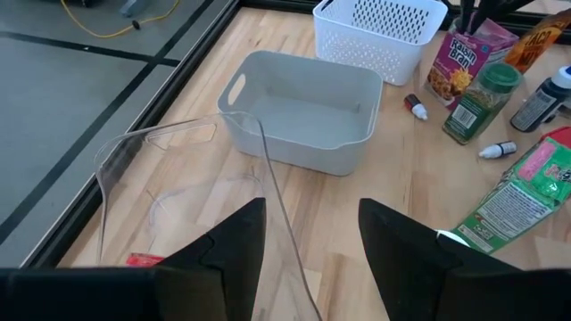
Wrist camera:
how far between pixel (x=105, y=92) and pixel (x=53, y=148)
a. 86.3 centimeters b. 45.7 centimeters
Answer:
b. 45.7 centimeters
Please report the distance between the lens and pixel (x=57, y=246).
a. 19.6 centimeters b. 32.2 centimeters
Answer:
b. 32.2 centimeters
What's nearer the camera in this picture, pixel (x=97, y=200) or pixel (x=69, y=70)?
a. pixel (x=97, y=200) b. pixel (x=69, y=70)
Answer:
a. pixel (x=97, y=200)
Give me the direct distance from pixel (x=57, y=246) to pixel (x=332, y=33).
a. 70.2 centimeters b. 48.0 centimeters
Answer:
b. 48.0 centimeters
